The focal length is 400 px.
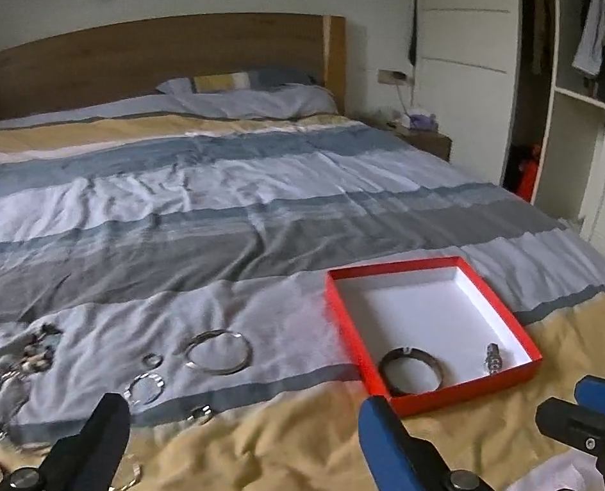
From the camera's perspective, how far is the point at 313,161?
1.05m

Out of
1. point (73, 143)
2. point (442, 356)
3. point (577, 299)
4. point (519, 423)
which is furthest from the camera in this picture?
point (73, 143)

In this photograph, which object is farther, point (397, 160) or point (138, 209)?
point (397, 160)

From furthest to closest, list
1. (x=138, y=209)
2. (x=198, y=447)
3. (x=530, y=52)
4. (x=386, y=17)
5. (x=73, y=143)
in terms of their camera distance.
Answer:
(x=386, y=17)
(x=530, y=52)
(x=73, y=143)
(x=138, y=209)
(x=198, y=447)

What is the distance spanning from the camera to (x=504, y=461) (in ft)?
0.97

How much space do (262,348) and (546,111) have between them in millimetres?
1873

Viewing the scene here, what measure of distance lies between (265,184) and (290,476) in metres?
0.69

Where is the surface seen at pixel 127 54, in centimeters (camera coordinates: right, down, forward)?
(-76.3, -92.1, 155.6)

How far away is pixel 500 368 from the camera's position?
0.40 meters

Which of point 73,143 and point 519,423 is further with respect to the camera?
point 73,143

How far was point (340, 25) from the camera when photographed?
1825mm

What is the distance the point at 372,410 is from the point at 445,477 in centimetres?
3.2

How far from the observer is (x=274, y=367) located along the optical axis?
0.39 m

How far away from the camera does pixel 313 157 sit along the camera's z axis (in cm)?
108.9

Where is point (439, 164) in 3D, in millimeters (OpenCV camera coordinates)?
(405, -244, 1102)

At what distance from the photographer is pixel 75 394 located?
0.33 metres

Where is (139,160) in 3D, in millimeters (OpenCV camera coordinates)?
(-456, -253, 1047)

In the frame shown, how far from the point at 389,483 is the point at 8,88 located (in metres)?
2.07

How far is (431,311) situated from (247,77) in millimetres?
1582

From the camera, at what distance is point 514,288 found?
543 mm

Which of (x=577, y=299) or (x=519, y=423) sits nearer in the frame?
(x=519, y=423)

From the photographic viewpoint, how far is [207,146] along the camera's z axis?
1179 mm

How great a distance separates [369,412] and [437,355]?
361 mm
